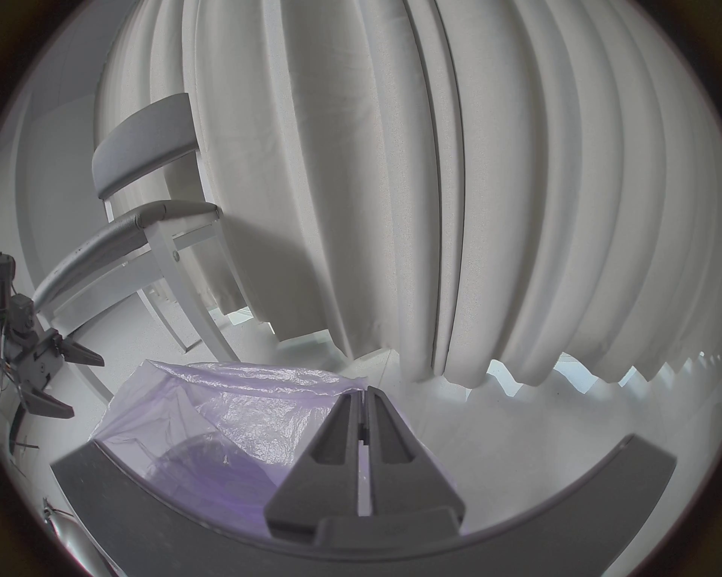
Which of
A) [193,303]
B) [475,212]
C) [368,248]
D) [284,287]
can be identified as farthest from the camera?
[284,287]

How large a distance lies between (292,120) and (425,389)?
0.545 meters

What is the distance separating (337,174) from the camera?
10.47 inches

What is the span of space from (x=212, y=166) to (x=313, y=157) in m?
0.244

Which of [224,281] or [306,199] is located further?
[224,281]

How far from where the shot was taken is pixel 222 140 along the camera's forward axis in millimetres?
272

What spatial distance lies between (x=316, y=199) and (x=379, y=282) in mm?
187

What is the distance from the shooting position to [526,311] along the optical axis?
0.890 ft

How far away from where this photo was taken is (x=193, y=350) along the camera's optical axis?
57.1 centimetres

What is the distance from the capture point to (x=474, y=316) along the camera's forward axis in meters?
0.256

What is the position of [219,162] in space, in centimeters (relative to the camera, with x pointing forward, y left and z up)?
(29.1, 28.1, 25.4)

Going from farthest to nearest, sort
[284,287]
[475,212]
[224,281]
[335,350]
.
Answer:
[224,281] > [335,350] > [284,287] > [475,212]

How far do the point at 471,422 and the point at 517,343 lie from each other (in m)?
0.175

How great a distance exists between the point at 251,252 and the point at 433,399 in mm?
504

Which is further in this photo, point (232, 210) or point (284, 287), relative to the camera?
point (284, 287)

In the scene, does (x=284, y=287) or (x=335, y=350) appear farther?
(x=335, y=350)

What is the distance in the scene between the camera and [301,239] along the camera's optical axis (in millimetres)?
418

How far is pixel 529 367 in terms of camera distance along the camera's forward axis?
278 mm

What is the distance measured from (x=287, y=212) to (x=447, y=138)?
32.9 centimetres

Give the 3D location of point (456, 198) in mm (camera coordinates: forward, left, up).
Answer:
(197, -110, 104)

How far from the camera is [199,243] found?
0.550 metres

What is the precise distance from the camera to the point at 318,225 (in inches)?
11.44

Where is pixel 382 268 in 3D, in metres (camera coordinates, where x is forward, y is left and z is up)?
(0.351, -0.041, 0.038)
